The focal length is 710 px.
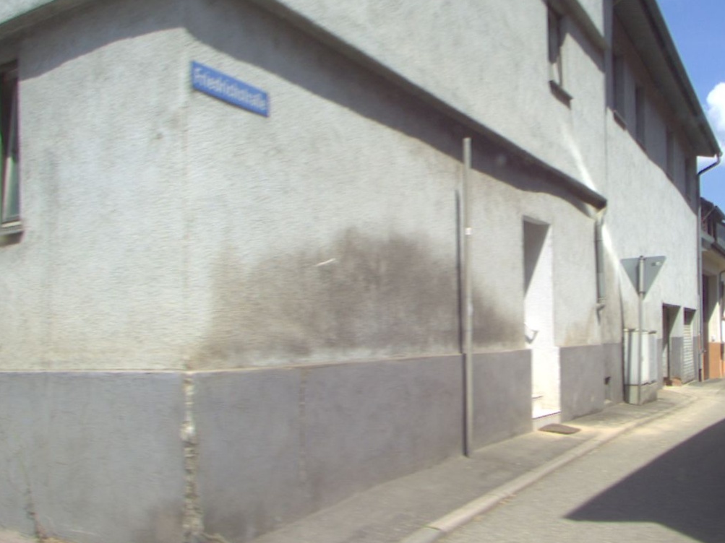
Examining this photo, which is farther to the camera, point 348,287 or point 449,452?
point 449,452

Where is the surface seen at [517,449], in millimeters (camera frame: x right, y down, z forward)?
(1607, 1763, 7081)

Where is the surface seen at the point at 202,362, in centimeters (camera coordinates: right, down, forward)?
(-91, 51, 418)

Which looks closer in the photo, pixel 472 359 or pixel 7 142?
pixel 7 142

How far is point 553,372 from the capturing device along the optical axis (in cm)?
920

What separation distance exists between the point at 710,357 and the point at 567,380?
19.8 m

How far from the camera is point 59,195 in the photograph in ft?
16.1

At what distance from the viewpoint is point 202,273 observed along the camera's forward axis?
167 inches

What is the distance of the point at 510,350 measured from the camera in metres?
7.87

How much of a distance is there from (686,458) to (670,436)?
1619 millimetres

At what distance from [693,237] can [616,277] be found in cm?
1064

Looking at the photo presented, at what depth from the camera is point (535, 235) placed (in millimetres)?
9486

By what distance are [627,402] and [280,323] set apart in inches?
371

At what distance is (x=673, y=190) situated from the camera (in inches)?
705

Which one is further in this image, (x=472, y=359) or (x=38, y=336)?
(x=472, y=359)

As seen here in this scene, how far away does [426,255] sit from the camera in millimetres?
6472

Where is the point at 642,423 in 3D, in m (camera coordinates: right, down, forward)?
(4.01, 2.08, 9.67)

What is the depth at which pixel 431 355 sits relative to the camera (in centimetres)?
635

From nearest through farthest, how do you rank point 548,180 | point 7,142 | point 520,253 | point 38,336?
point 38,336
point 7,142
point 520,253
point 548,180

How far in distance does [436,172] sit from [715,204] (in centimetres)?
2576

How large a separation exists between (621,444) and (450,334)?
2802 millimetres

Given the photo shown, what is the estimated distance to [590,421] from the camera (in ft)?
31.3

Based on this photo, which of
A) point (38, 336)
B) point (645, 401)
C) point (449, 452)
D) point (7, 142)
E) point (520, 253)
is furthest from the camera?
point (645, 401)
